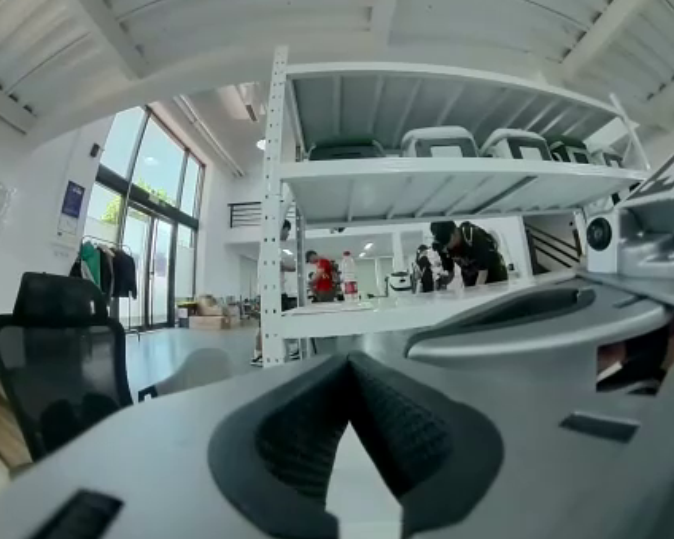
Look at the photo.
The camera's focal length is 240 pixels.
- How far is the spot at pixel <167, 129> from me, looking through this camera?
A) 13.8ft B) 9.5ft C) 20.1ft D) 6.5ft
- A
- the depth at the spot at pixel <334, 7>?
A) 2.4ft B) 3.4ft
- B
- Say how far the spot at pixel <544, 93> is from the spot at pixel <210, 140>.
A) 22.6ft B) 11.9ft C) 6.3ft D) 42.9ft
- A
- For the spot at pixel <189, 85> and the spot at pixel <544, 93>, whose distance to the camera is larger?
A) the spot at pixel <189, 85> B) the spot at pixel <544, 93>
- A
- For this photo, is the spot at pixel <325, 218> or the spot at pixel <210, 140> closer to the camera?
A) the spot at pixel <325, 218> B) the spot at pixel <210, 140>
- A
